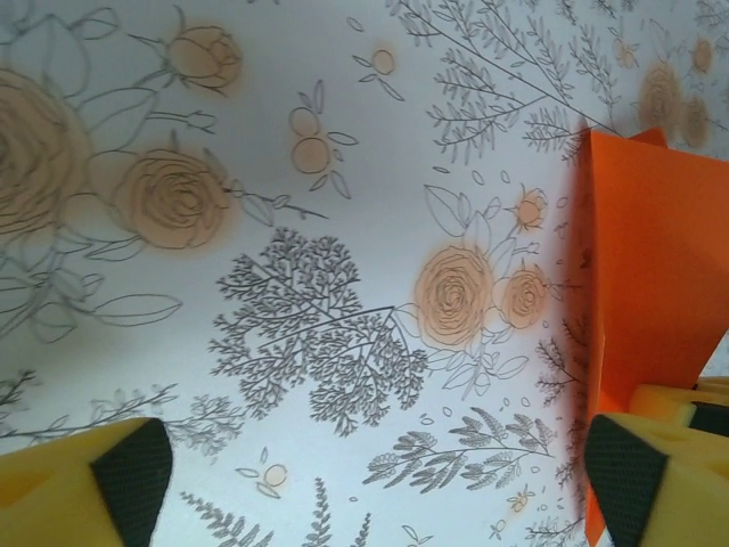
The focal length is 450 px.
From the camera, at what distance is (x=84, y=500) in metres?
0.068

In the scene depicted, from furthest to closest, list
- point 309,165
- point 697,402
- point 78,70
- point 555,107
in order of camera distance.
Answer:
point 555,107 → point 697,402 → point 309,165 → point 78,70

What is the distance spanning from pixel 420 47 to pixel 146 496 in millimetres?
155

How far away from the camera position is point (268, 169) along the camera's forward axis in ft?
0.432

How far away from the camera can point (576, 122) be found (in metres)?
0.204

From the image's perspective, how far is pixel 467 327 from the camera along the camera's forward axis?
0.180 m

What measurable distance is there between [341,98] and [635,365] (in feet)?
0.601

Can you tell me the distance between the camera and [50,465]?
0.070 meters

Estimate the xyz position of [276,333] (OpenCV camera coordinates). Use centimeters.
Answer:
(-2.9, 1.8, 13.8)

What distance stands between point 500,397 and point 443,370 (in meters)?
0.037

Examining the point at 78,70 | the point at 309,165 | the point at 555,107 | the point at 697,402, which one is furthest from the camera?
the point at 555,107

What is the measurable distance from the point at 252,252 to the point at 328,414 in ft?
0.199

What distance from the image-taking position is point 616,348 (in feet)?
0.699

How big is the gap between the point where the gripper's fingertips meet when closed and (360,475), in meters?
0.076

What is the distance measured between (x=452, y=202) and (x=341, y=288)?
5.7cm

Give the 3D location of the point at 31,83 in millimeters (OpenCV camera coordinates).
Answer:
(-78, -44, 101)

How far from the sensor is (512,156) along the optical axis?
0.604 ft

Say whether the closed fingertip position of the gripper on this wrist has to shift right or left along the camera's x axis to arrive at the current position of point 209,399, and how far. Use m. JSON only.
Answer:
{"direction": "left", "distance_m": 0.048}

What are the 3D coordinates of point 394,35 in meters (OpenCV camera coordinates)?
(0.009, -0.081, 0.150)

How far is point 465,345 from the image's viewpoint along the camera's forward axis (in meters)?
0.180

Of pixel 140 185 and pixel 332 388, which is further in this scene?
pixel 332 388

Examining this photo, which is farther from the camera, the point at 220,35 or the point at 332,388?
the point at 332,388

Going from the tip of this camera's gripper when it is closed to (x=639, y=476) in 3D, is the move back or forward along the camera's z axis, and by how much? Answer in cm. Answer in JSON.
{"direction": "back", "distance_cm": 1.8}

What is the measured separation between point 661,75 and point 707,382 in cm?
16.1

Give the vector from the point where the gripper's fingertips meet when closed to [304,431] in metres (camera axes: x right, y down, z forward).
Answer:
(-0.023, 0.017, 0.052)

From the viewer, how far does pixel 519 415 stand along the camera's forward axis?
0.202m
